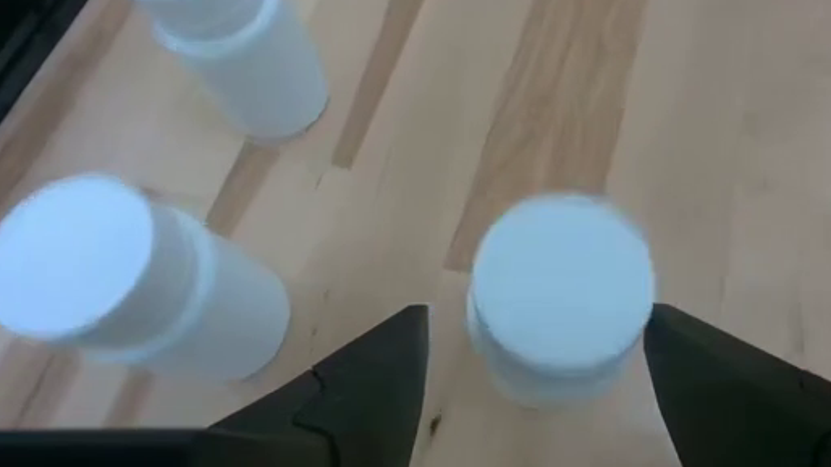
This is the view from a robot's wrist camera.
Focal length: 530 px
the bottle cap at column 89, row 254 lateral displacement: left 4 in
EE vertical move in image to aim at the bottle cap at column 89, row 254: up
